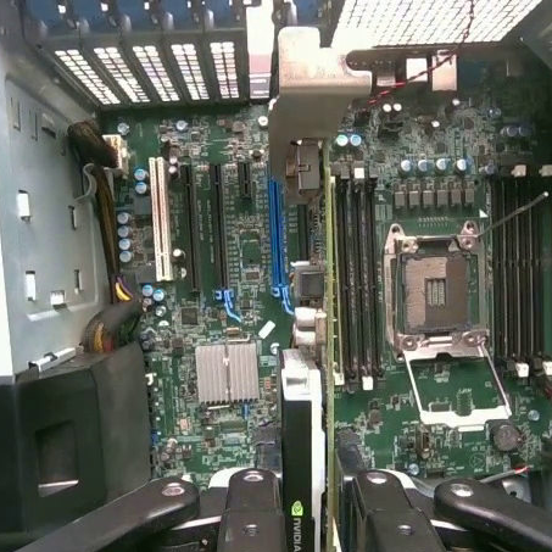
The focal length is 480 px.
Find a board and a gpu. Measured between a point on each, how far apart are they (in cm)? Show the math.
Board: pixel (442, 402), depth ≈ 36.2 cm
Gpu: pixel (300, 416), depth ≈ 12.6 cm
Offset in the image plane ≈ 12.8 cm
Depth offset = 36.2 − 12.6 = 23.6 cm
Distance = √(offset in the image plane² + depth offset²) = √(12.8² + 23.6²) = 26.8 cm
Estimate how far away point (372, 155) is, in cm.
34.8
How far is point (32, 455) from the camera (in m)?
0.211
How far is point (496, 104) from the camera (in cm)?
35.0
